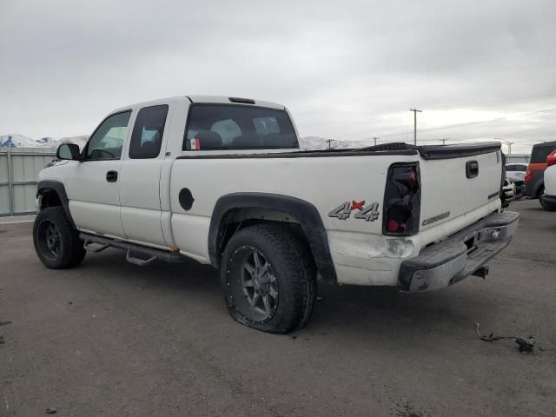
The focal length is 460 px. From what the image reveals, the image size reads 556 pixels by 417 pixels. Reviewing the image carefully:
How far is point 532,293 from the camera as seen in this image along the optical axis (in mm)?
4562

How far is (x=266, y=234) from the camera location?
3502 millimetres

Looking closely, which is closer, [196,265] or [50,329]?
[50,329]

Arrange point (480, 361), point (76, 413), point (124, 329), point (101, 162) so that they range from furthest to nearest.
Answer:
1. point (101, 162)
2. point (124, 329)
3. point (480, 361)
4. point (76, 413)

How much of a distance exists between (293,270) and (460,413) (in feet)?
4.56

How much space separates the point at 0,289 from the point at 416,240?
463cm

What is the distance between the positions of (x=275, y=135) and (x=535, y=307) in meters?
3.08

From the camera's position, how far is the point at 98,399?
8.95 ft

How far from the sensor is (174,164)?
412cm

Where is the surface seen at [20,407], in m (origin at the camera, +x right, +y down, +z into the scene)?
(-1.49, 1.15, 2.66)

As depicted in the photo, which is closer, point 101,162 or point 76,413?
point 76,413

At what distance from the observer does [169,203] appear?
4184 millimetres

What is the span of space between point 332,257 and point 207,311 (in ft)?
5.31

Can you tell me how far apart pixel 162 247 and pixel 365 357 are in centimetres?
224

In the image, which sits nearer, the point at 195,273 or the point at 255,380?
the point at 255,380

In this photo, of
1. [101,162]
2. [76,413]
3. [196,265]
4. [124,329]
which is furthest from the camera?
[196,265]

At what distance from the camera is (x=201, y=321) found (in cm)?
398

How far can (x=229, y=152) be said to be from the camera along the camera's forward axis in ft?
15.0

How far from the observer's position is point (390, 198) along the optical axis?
2818 mm

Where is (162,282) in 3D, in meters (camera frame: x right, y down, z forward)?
(-1.31, 0.85, 5.24)

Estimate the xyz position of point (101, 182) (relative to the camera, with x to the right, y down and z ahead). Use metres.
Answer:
(-1.93, -0.29, 5.02)

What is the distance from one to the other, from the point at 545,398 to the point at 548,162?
801 cm

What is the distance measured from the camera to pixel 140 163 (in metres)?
4.50
